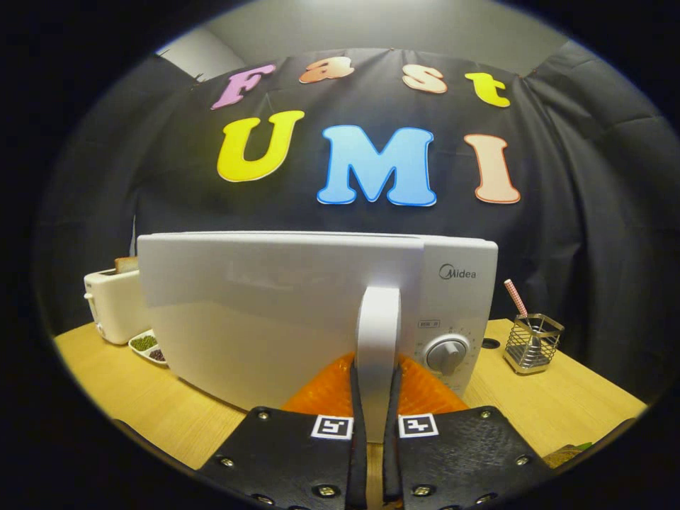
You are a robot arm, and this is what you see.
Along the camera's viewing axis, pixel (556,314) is 47 cm out.
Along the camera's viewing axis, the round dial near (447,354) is 16 cm out.
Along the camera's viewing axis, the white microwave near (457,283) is 16 cm out.
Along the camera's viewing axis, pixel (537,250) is 53 cm out.
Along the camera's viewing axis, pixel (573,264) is 44 cm out.
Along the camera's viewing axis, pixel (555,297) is 48 cm out.
